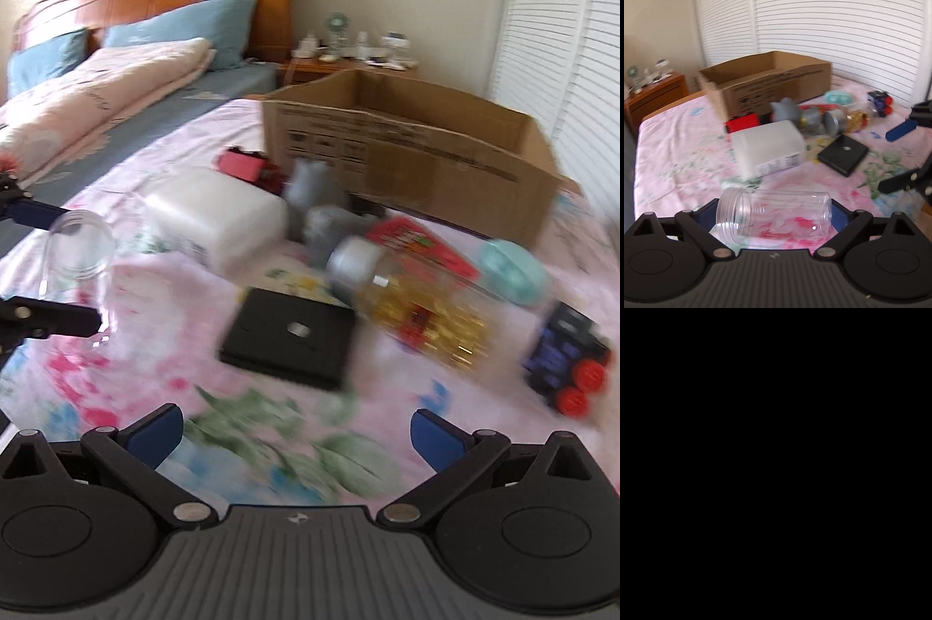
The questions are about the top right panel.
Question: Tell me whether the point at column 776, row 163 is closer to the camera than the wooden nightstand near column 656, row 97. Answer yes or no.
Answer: yes

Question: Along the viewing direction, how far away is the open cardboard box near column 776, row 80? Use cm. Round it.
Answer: 29 cm

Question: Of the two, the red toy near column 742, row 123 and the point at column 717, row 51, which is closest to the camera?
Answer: the red toy near column 742, row 123

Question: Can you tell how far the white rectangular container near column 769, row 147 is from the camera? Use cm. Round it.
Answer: 20 cm

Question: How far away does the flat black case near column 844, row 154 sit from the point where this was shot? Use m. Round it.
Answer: 0.22 m

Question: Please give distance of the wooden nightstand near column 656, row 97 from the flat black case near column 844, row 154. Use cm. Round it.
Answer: 114 cm

